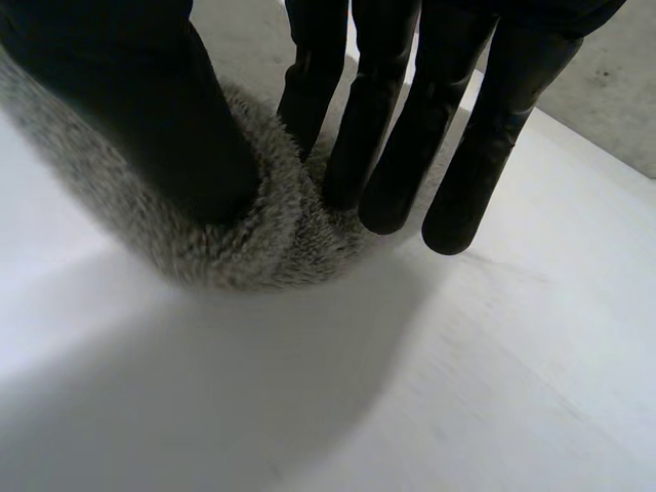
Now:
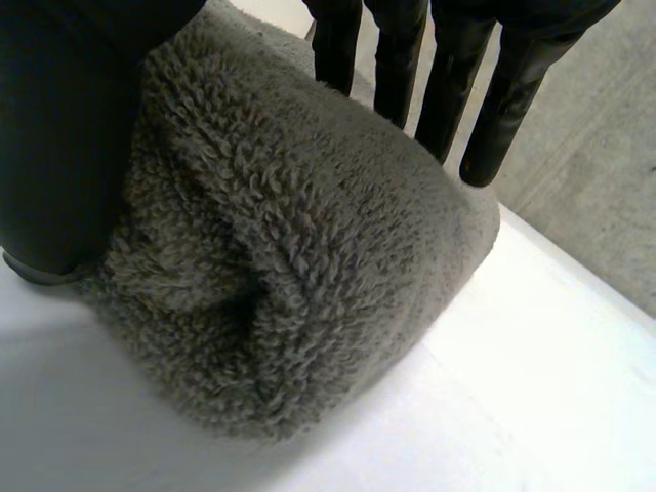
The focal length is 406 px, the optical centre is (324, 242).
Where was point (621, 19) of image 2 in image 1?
out of view
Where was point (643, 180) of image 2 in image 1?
out of view
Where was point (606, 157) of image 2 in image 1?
out of view
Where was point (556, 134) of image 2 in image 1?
out of view
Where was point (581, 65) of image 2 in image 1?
out of view
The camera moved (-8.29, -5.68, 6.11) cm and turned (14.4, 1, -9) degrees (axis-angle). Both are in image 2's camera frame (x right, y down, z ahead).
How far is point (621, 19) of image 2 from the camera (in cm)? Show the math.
Match in image 1: out of view, so can't triangulate
Depth ≈ 54.6 cm
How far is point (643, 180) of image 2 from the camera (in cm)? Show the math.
Match in image 1: out of view, so can't triangulate
Depth ≈ 53.9 cm
